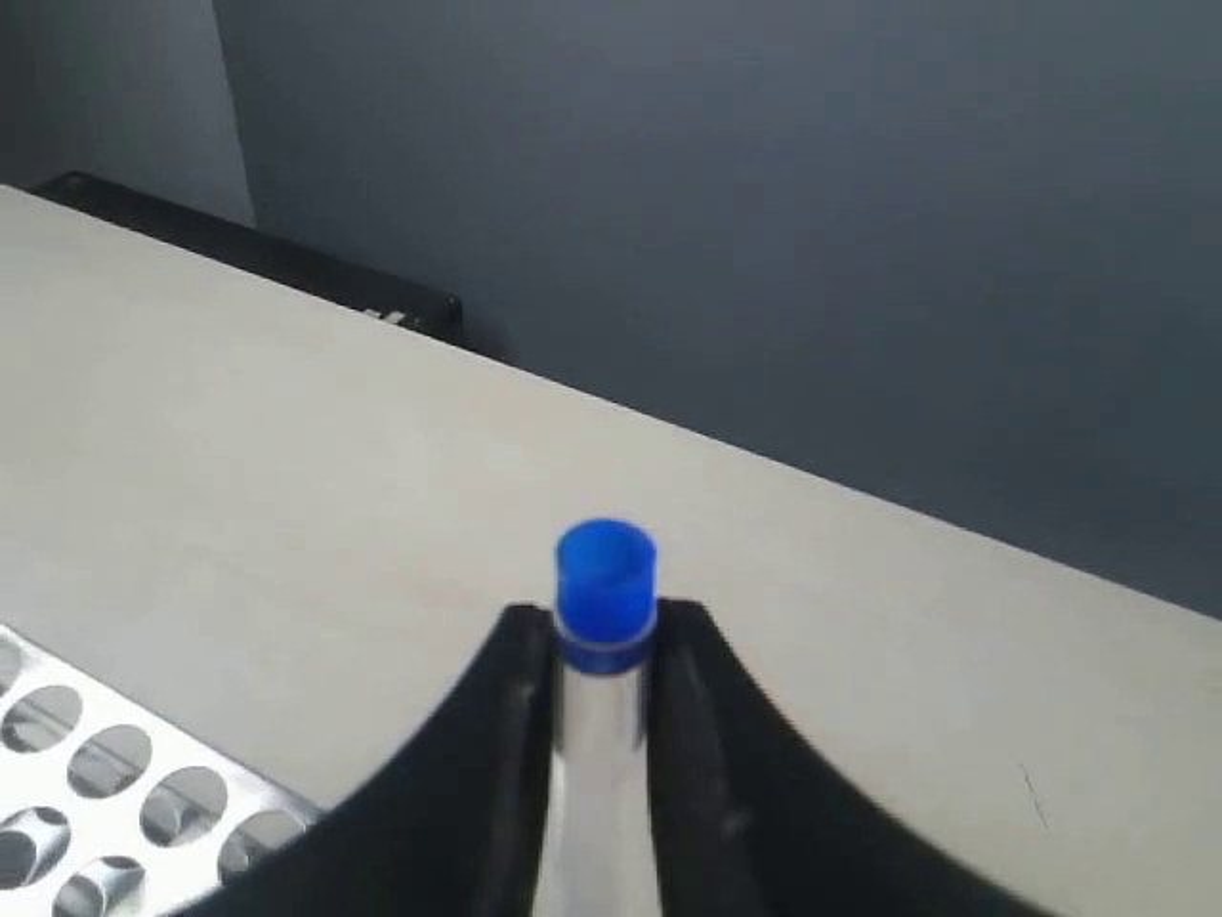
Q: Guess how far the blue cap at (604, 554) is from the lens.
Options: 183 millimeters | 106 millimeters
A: 106 millimeters
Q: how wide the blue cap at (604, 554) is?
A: 11 millimeters.
